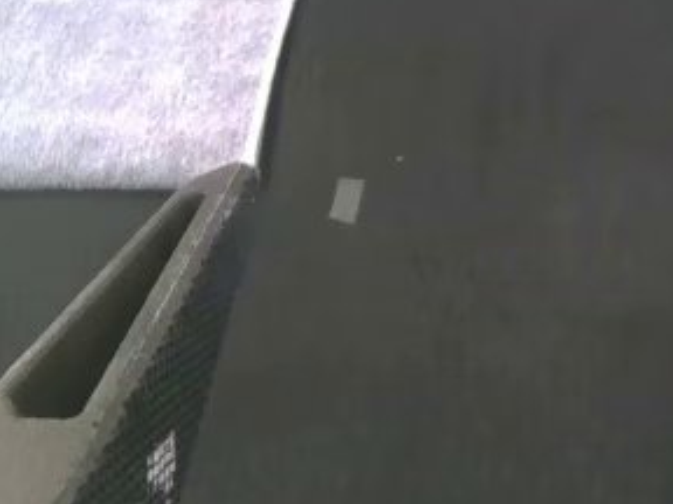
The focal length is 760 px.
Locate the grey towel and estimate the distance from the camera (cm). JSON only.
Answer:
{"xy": [36, 22], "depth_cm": 51.4}

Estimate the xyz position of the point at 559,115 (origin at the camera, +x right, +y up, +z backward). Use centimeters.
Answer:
(13.1, 8.0, -42.9)

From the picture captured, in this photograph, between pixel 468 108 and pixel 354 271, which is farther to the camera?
pixel 468 108

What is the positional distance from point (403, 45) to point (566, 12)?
116 millimetres

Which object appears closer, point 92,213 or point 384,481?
point 384,481

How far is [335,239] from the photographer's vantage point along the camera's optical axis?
0.39 meters

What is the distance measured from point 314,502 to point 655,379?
154mm

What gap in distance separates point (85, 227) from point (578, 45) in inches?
12.24

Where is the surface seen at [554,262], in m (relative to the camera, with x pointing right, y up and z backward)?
(0.108, -0.005, -0.363)

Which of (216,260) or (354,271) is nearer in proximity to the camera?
(216,260)

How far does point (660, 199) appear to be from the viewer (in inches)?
14.99

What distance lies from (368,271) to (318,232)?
3.7cm

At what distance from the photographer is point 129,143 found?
43.9 cm

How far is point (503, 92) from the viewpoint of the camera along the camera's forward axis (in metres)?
0.45

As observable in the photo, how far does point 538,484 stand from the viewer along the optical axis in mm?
297

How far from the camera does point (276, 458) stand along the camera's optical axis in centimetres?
32.0

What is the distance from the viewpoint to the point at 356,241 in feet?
1.27

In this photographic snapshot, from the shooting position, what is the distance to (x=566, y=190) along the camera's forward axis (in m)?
0.39
